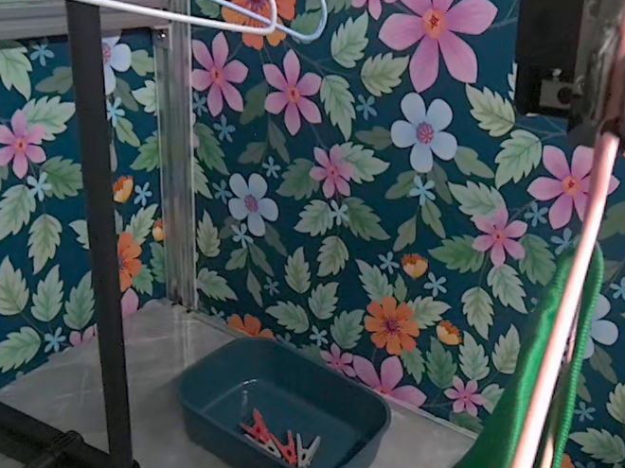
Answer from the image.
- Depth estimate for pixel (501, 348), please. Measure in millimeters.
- around 826 mm
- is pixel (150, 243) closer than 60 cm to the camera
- no
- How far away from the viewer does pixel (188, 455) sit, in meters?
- around 0.772 m
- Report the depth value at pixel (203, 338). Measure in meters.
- around 1.004 m
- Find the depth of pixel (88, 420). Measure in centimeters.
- around 82.6 cm
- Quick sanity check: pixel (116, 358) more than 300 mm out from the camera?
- yes
